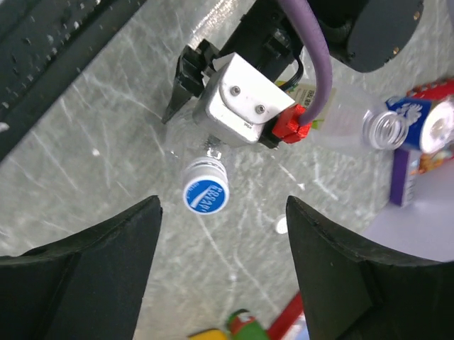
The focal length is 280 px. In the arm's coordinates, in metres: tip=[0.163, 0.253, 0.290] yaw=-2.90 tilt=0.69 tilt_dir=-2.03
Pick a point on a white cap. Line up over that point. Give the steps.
White cap: at (206, 182)
Going straight down, the gripper lands at: (204, 185)
Offset right in the image: about 0.001 m
Offset up in the image: about 0.002 m
Image right, in the arm's axes = (cos(yaw), sin(yaw)) = (cos(-2.90), sin(-2.90)) = (-0.971, -0.239)
Image up, in the arm's axes = (-sin(yaw), cos(yaw)) = (0.239, -0.971)
Move = offset right * image right + offset up * image up = 0.001 * (-0.971, -0.239) + 0.002 * (0.239, -0.971) = (0.000, -0.002) m
Target = tip + move = (0.163, 0.253) + (0.000, -0.002) = (0.163, 0.251) m
Distance to move = sqrt(0.000^2 + (-0.002)^2) = 0.002 m
Lined up before moving (within 0.02 m)? 0.002 < 0.02, so yes
